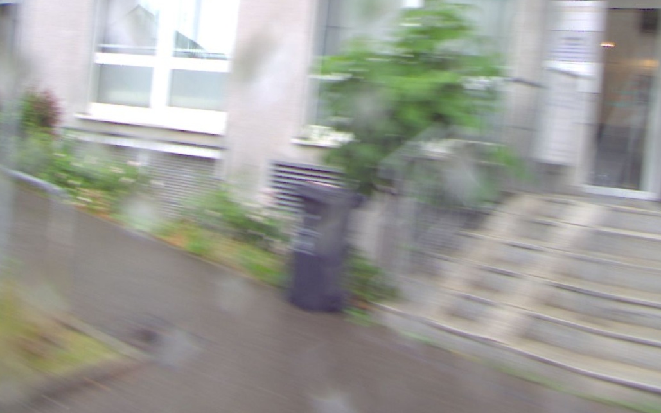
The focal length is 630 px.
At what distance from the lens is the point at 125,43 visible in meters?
9.36

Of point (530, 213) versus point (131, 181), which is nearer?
point (530, 213)

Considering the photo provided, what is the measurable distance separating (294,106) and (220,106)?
1.24 m

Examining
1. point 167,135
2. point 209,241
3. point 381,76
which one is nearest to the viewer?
point 381,76

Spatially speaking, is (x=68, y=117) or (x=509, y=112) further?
(x=68, y=117)

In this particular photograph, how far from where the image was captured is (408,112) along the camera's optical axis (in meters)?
5.08

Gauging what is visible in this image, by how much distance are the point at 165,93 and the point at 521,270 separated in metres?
5.71

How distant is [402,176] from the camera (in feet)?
19.3

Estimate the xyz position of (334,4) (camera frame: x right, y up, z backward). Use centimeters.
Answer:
(6, 248, -789)

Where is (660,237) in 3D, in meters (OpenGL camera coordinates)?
(2.47, -0.22, -4.86)

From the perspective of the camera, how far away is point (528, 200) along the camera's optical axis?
553 centimetres

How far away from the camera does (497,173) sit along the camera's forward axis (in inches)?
226

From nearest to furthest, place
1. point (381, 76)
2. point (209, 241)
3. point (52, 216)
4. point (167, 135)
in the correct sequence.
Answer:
point (381, 76) < point (209, 241) < point (52, 216) < point (167, 135)

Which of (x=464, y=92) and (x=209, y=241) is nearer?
(x=464, y=92)

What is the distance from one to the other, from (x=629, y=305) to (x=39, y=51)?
8.42 meters

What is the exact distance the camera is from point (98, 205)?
6.84m

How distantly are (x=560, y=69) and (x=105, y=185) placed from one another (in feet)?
16.6

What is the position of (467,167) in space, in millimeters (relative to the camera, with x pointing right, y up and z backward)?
(1212, 331, -5628)

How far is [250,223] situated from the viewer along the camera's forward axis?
6.26 m

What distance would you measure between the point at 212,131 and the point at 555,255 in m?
4.83

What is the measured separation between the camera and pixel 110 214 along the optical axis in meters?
6.74

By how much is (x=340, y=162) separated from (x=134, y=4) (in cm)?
519

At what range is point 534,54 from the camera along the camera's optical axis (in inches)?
264
